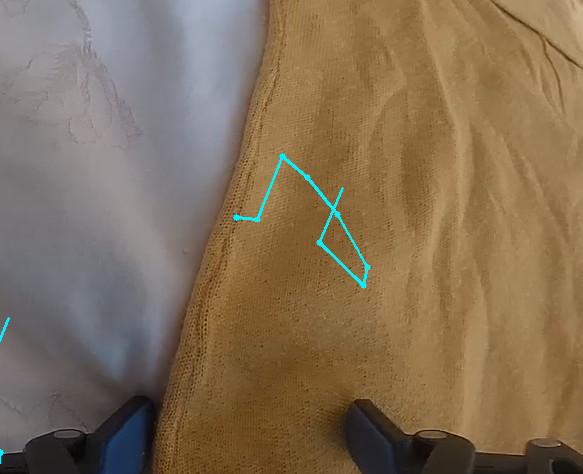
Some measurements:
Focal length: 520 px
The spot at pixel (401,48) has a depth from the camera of 8.4 inches.
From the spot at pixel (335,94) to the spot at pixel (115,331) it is 4.5 inches.
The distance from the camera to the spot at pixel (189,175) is 5.8 inches.
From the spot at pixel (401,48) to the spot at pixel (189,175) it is 4.7 inches.
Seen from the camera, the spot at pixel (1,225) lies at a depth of 4.6 inches.
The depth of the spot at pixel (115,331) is 4.9 inches.
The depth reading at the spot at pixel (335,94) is 7.2 inches.
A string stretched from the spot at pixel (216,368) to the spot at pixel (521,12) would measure 12.0 inches.
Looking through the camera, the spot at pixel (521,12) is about 11.7 inches away.
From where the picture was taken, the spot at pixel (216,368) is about 5.2 inches away.
